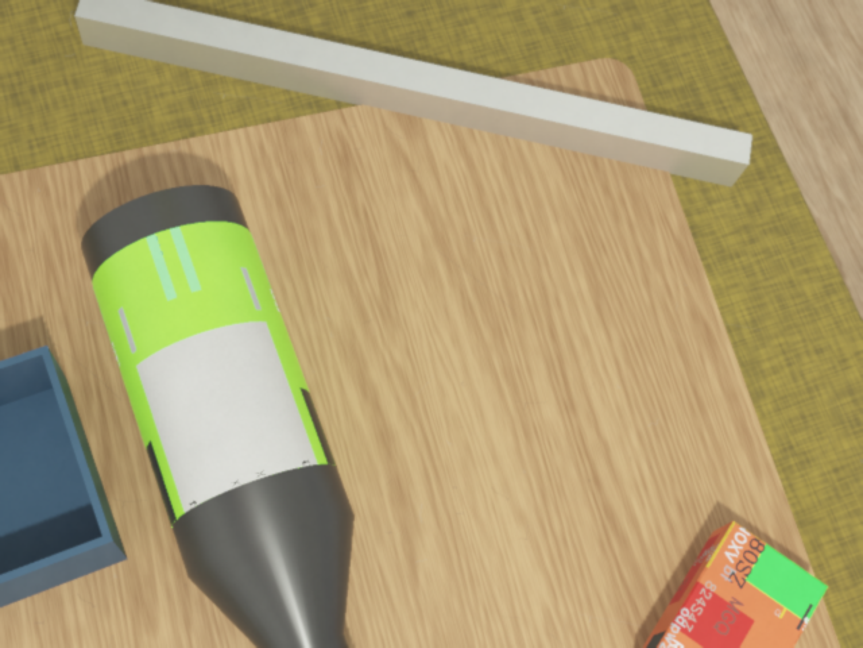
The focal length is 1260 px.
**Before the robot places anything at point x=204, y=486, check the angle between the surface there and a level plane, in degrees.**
31

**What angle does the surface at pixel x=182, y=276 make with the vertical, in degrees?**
90

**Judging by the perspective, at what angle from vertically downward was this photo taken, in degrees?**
20

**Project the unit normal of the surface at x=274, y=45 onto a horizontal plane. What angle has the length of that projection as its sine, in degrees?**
0

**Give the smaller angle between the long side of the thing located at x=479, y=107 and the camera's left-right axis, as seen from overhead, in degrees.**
11

